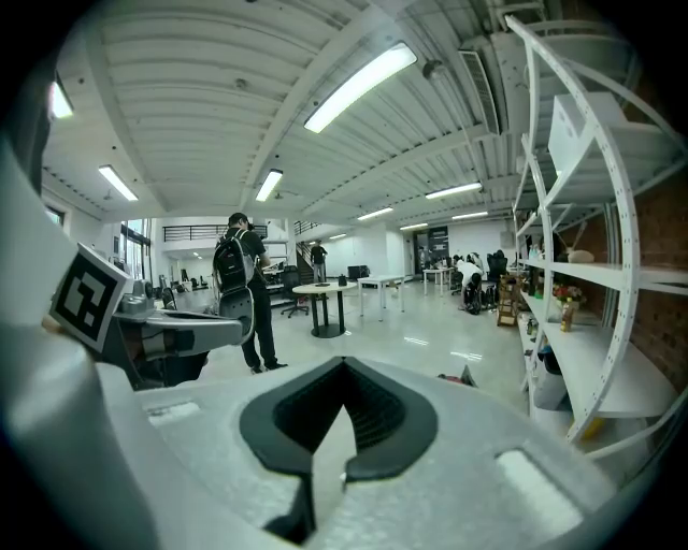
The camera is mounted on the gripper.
Operator: i need the depth for the point at (274,155)
[meters] Round it. Answer in a sentence.
Robot: Its depth is about 2.1 m.
Operator: i need the depth for the point at (415,193)
[meters] Round it. Answer in a sentence.
Robot: Its depth is about 3.9 m.
Operator: i need the depth for the point at (345,145)
[meters] Round it. Answer in a sentence.
Robot: Its depth is about 2.1 m.
